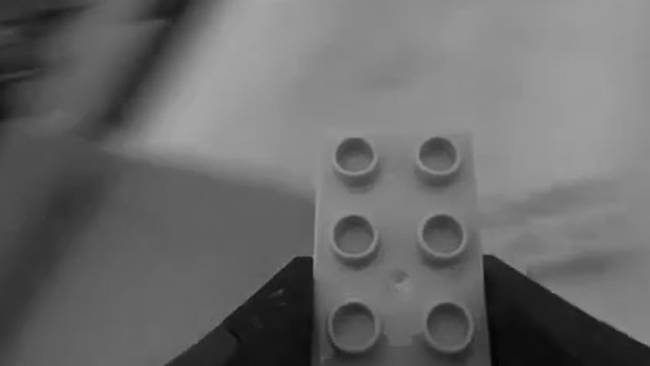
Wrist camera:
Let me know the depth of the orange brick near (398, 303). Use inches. That's 3.5 inches.
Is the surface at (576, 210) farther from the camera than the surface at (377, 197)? Yes.
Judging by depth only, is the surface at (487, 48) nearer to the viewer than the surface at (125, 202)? Yes.
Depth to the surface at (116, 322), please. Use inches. Estimated at 11.5 inches.
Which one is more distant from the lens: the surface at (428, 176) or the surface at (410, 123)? Farther: the surface at (410, 123)
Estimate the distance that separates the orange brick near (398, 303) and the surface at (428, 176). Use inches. It comes to 0.9 inches.
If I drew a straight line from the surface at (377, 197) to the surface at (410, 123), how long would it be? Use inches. Looks like 7.0 inches.
